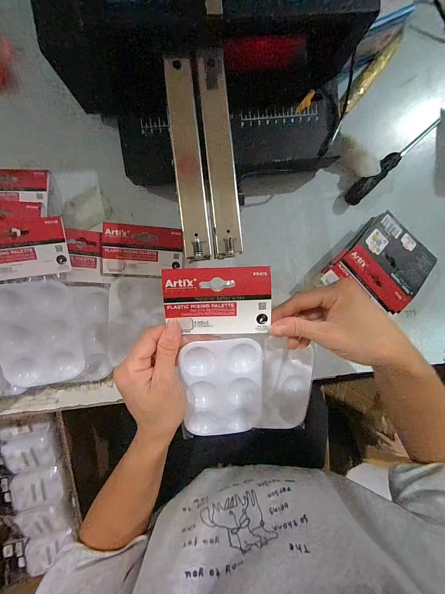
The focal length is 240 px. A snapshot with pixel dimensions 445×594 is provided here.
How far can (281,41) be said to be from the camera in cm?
23.4

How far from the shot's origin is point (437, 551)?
0.627 ft

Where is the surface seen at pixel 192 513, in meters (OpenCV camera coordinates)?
(-0.030, 0.220, 0.248)

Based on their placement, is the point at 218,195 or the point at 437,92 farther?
the point at 437,92

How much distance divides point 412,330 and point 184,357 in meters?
0.36

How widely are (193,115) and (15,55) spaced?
260 mm

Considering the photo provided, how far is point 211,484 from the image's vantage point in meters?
0.29

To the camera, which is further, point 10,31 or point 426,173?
point 426,173

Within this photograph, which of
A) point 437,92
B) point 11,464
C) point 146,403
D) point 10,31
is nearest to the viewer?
point 146,403

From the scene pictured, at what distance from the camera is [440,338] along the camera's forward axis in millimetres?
380

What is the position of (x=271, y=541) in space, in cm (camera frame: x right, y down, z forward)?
(4.4, 22.1, 22.0)

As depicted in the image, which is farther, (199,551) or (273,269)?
(273,269)

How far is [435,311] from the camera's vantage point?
0.38m

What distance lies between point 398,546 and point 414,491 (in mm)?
60

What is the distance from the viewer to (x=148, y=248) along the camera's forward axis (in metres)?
0.32

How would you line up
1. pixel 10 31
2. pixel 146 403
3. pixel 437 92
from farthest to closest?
pixel 437 92, pixel 10 31, pixel 146 403

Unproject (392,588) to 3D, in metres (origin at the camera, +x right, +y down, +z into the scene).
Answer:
(0.120, 0.206, 0.172)

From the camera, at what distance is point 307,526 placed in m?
0.23

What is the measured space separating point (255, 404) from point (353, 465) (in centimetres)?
53.1

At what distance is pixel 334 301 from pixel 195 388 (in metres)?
0.16

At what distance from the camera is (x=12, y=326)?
0.28 m

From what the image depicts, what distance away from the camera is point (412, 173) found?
1.140 feet

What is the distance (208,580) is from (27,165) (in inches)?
18.63
